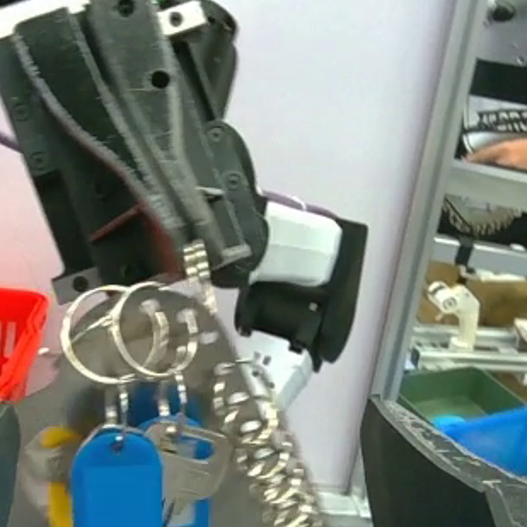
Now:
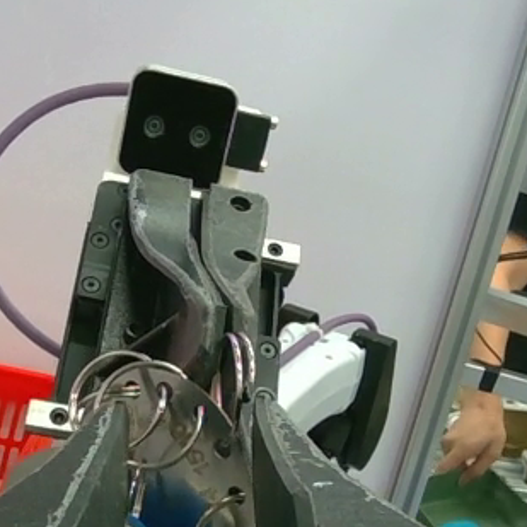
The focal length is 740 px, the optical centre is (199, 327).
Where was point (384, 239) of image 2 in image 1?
[344, 123]
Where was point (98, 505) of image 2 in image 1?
on the gripper
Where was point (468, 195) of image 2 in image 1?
[425, 69]
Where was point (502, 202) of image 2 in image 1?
[459, 73]
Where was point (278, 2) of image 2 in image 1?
out of view
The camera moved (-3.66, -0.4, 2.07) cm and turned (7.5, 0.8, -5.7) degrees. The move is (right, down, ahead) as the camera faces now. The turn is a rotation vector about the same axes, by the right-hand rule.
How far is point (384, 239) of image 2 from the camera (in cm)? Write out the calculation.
In image 1: (344, 123)
Lens distortion: small
Corrected for the turn = (344, 123) rotated by (-7.5, -0.8, 5.7) degrees = (344, 239)
Parallax in x = 344 - 384 = -40 px
Pixels from centre = 344 - 199 = 145 px
Depth = (focal length × move right - pixels from centre × move ahead) / parallax = (740 × (-3.66) - 145 × 2.07) / (-40) = (-2708.4 - 300.15) / (-40) = -3008.55 / (-40) = 75.2 cm
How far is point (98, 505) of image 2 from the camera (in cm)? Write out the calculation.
In image 1: it moves with the camera, so can't triangulate
Depth by eye ≈ 9.9 cm
